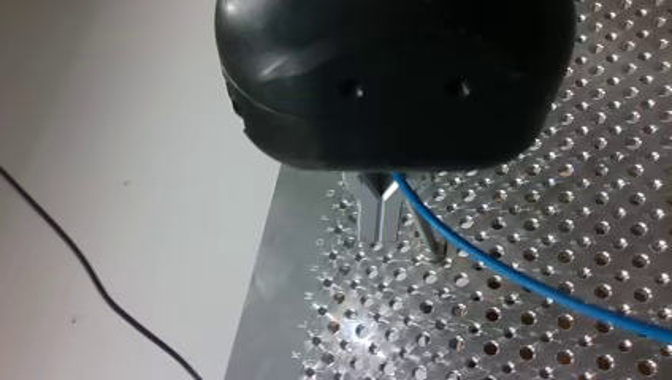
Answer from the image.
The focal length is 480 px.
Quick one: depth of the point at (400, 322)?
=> 0.308 meters
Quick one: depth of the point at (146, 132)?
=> 1.487 meters
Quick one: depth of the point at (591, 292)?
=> 0.280 meters
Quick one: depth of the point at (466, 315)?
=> 0.296 meters
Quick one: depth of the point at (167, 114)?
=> 1.495 meters
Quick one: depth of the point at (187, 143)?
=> 1.409 meters
